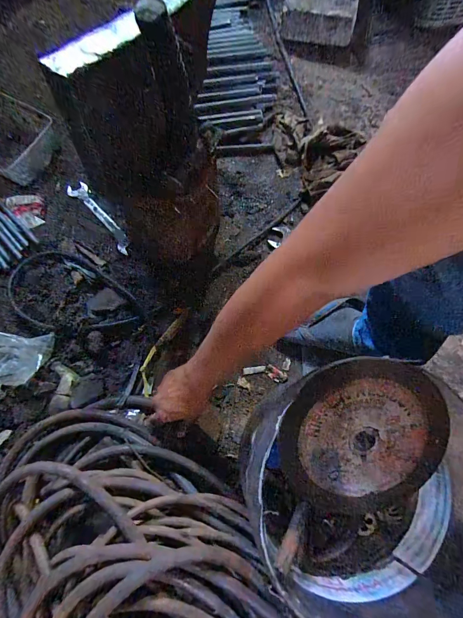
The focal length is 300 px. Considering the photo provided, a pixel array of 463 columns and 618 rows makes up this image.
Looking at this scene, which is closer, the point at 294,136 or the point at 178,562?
the point at 178,562

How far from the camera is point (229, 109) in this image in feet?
2.47

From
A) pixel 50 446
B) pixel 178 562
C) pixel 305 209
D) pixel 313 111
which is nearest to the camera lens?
pixel 178 562

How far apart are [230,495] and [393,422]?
28.0 cm

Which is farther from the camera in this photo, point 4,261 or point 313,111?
point 313,111

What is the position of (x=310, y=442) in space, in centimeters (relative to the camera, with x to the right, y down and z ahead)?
(9.0, 15.2, 34.1)

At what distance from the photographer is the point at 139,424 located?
0.52 metres

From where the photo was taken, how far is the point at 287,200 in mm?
700

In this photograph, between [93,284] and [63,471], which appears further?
[93,284]

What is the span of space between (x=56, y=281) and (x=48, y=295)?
3.5 cm

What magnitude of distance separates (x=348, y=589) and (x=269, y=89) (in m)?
1.02

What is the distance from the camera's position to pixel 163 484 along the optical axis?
446 mm

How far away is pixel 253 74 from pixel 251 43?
11.6 cm

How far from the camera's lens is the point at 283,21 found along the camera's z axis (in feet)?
2.82

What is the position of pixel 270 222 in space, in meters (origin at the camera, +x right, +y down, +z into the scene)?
(0.087, -0.195, 0.677)

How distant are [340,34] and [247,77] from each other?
1.063 ft

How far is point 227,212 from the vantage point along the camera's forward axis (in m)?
0.68

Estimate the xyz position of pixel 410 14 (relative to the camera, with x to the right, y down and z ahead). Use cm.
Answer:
(50.1, -82.5, 84.1)

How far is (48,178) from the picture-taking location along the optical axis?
0.73 m

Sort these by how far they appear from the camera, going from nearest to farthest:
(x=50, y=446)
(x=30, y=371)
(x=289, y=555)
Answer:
(x=289, y=555)
(x=50, y=446)
(x=30, y=371)

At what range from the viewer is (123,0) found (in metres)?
0.99

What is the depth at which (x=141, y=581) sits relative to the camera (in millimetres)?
336

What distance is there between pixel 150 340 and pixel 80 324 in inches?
5.56
